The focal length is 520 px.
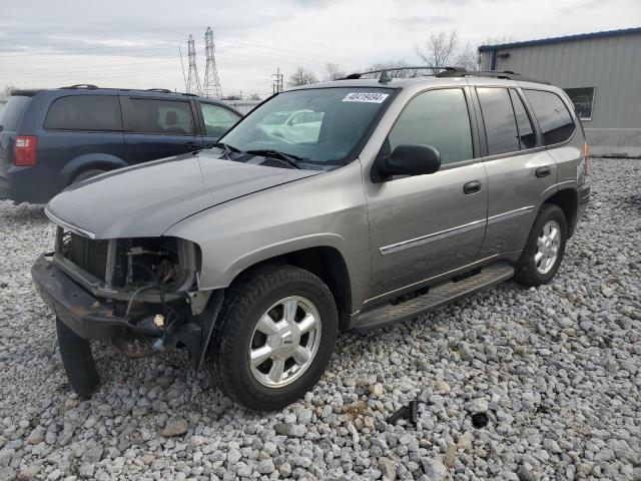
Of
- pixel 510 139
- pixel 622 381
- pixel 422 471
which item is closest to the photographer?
pixel 422 471

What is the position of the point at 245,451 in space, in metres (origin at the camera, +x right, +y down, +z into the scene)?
(-0.38, 1.08, 2.64)

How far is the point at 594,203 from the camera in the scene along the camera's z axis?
8180 millimetres

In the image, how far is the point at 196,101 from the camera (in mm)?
8133

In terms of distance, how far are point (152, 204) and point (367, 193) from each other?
1.22 meters

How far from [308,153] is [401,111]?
2.18ft

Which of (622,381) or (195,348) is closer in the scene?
(195,348)

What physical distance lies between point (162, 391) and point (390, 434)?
139cm

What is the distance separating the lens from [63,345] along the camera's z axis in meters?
3.05

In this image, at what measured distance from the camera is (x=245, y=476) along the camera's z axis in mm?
2480

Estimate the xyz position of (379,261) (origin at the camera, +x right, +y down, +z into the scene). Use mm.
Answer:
(361, 127, 3186)

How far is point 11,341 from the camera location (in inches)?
148

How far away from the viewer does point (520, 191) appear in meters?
4.16

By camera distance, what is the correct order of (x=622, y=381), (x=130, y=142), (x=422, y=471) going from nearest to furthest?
(x=422, y=471) < (x=622, y=381) < (x=130, y=142)

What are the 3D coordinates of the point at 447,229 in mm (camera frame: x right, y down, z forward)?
(878, -73, 3582)

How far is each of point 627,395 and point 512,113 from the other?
7.45 ft

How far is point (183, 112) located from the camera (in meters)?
8.00

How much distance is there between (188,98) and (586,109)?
13.3 meters

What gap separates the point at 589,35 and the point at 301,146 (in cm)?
1557

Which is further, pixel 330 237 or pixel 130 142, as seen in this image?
pixel 130 142

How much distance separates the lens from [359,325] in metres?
3.24

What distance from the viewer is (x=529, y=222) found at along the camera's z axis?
439 cm

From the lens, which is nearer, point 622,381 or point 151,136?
point 622,381
